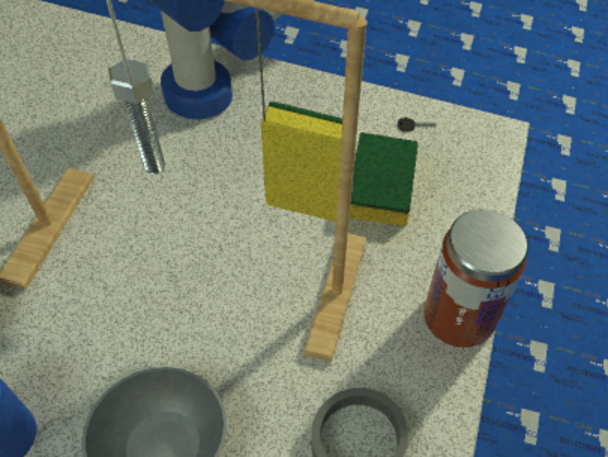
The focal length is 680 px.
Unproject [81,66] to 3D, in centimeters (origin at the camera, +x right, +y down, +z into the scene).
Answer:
(-28.7, -21.0, 96.3)

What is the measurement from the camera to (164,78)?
90.1 cm

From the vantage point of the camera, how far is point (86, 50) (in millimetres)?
983

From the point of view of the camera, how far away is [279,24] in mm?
2191

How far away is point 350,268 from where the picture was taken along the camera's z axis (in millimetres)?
757

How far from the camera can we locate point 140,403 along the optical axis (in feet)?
2.17

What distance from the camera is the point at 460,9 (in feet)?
7.43

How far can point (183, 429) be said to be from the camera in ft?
2.15

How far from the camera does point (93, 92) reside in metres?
0.94

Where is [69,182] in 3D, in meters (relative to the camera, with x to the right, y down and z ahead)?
(-0.263, -0.050, 0.828)

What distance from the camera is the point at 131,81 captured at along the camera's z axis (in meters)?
0.58
